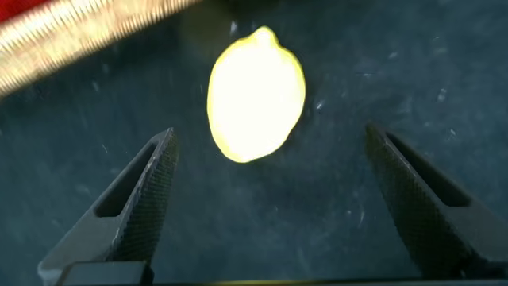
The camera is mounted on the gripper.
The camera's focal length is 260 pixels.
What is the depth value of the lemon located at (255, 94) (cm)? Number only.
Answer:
15.3
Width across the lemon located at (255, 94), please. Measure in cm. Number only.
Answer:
7.3
